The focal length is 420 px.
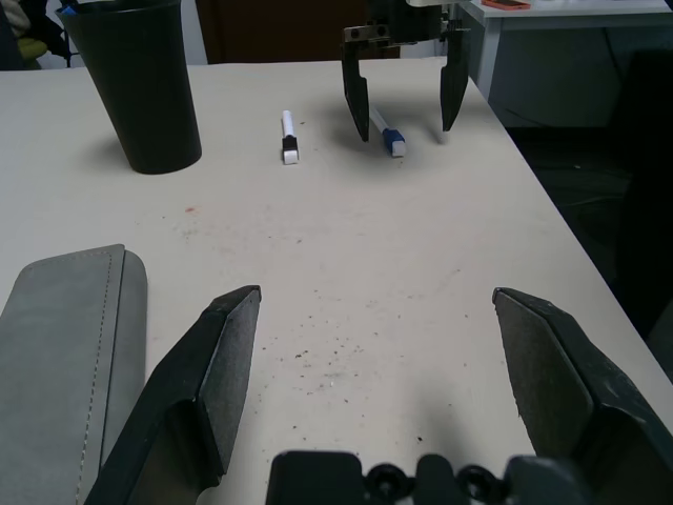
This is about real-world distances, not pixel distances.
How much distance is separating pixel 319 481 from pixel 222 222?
0.765 feet

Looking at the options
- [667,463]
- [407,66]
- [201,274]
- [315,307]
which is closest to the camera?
[667,463]

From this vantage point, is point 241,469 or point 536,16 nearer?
point 241,469

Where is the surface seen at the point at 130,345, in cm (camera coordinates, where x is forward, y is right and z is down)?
(17.2, -8.7, 3.8)

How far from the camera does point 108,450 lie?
13.0cm

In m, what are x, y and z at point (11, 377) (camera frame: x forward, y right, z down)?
(0.148, -0.119, 0.044)

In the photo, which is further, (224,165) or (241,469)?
(224,165)

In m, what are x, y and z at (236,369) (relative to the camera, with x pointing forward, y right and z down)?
(0.100, -0.025, 0.028)

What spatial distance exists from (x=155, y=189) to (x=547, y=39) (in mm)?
2016

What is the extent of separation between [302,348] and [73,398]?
0.290ft

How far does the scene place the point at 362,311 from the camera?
202mm

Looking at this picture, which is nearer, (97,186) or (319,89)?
(97,186)

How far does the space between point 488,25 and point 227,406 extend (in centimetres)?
128.0

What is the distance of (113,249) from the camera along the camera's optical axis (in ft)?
0.671

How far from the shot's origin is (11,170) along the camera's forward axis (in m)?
0.348

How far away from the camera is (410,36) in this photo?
0.909 feet

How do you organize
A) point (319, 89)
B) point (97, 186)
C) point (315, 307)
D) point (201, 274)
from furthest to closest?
1. point (319, 89)
2. point (97, 186)
3. point (201, 274)
4. point (315, 307)

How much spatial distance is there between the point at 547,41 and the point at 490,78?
87.2 centimetres

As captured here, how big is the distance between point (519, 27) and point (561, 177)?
0.875 meters

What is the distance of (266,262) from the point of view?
0.772 feet

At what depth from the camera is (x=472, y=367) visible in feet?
0.568

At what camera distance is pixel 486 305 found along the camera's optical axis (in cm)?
20.1

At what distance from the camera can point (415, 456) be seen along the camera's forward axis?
0.146m
